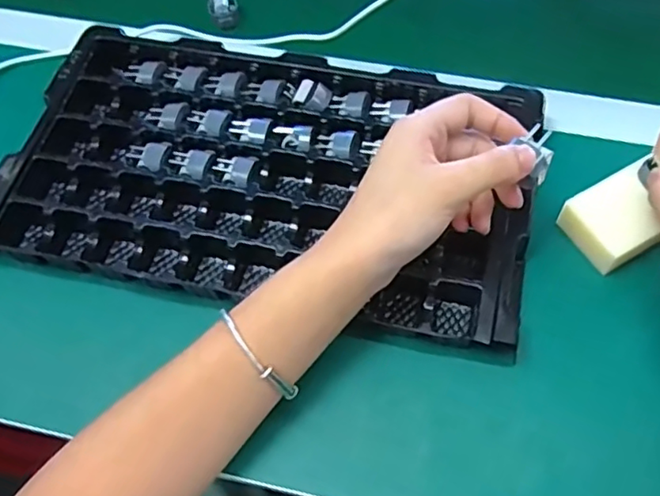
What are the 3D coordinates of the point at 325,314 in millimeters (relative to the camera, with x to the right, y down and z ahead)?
(-2, 36, 316)

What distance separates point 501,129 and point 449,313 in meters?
0.119

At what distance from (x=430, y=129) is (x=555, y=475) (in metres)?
0.211

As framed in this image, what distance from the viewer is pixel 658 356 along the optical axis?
1.168 ft

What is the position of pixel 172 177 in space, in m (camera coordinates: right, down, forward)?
(-0.108, -0.047, 0.420)

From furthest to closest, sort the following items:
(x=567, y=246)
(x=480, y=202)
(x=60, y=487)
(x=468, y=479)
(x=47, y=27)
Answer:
1. (x=47, y=27)
2. (x=567, y=246)
3. (x=480, y=202)
4. (x=468, y=479)
5. (x=60, y=487)

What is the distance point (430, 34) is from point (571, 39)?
0.148 m

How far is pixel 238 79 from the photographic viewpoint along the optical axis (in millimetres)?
464

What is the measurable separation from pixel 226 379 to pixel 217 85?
0.813ft

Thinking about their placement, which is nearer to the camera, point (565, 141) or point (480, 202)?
point (480, 202)

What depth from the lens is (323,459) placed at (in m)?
0.347

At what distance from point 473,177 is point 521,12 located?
0.374 meters

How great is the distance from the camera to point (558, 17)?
1.992 feet

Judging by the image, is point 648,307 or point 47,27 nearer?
point 648,307

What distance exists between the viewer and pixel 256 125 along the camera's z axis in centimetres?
43.8

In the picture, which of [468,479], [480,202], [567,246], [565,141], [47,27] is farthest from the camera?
[47,27]

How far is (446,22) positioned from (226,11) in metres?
0.223

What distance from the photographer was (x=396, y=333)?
37.0 centimetres

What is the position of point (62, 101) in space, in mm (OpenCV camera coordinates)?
(-196, -107, 458)

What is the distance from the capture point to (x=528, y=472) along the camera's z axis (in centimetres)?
33.2

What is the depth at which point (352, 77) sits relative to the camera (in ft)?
1.474

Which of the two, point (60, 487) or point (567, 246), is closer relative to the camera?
point (60, 487)

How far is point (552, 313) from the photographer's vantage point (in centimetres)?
38.0
